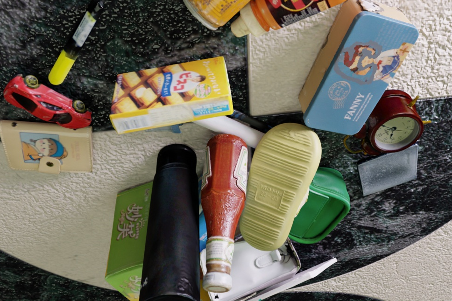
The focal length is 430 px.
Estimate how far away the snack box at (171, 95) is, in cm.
52.0
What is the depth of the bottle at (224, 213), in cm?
54.9
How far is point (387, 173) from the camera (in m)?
0.683
